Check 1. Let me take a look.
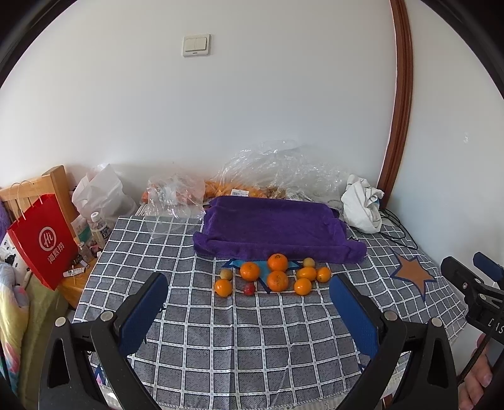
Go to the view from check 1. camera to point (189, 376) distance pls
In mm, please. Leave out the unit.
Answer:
206
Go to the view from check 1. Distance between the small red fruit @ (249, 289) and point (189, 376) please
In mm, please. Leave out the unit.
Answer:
188
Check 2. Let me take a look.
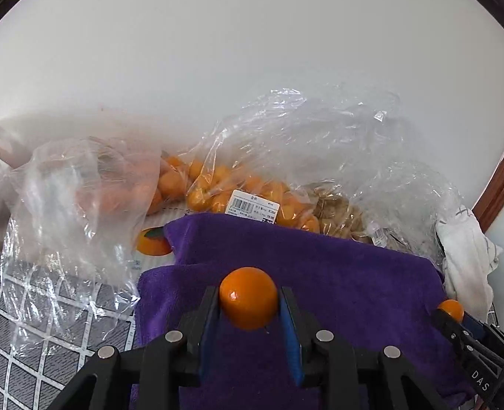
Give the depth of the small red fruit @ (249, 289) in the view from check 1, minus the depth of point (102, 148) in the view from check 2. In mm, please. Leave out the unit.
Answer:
122
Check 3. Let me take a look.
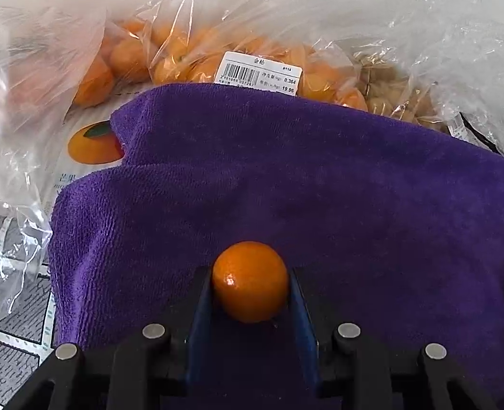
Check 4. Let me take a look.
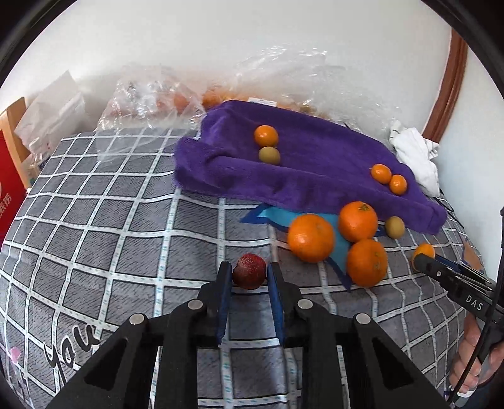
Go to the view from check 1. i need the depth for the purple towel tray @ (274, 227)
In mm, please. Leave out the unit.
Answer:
517
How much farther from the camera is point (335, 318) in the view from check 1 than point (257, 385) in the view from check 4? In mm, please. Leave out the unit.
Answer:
212
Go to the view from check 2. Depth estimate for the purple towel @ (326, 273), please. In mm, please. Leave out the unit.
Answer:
233
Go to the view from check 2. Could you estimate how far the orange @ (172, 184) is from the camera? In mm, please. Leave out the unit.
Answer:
270
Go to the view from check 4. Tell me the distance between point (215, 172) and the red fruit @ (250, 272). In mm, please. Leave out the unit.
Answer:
88
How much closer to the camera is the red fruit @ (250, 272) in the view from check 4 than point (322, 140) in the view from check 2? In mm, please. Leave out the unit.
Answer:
170
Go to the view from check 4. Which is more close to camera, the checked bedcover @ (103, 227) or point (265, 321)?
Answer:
point (265, 321)
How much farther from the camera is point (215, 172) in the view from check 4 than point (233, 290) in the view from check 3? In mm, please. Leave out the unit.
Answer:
54
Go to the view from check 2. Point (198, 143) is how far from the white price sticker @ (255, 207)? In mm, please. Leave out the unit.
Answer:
129
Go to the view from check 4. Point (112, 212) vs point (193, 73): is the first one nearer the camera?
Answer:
Yep.
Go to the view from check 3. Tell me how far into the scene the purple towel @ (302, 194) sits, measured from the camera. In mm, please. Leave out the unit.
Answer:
163
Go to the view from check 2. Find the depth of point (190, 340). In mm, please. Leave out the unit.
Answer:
65
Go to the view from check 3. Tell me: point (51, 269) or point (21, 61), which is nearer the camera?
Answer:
point (51, 269)
